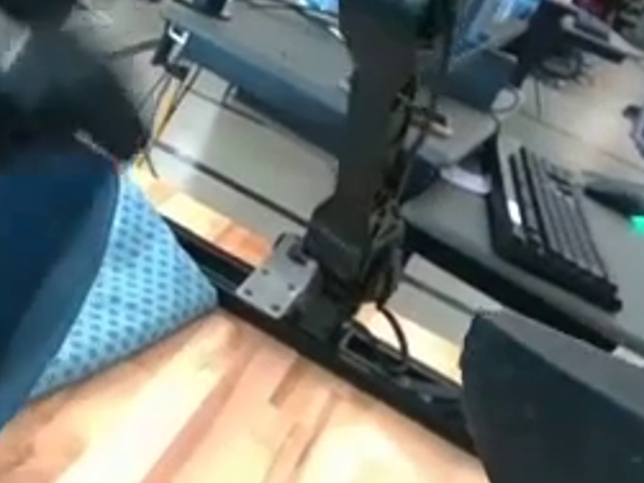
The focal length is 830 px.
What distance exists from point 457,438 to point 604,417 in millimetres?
820

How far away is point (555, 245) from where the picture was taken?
1.107 m

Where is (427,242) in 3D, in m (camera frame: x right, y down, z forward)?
(0.119, 0.000, 1.050)

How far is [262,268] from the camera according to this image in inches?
35.71

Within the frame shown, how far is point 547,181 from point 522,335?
1276mm

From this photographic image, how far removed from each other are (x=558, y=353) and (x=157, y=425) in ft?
2.047

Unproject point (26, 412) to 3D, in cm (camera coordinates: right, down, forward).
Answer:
(-22.7, 13.3, 61.8)

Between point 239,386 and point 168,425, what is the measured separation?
111mm

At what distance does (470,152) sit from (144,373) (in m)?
0.644

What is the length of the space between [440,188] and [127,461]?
0.670 meters

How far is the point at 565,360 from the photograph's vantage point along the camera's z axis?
94mm

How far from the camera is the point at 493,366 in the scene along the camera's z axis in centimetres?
10.5

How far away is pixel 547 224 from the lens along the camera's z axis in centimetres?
115.8

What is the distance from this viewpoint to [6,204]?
39.3cm

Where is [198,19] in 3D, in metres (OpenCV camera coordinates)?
(-0.180, -0.323, 1.186)

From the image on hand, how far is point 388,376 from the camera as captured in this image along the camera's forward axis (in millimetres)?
887

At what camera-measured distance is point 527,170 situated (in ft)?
4.305

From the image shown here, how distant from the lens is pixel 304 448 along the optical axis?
0.759 meters

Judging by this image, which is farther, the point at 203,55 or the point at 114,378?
the point at 203,55
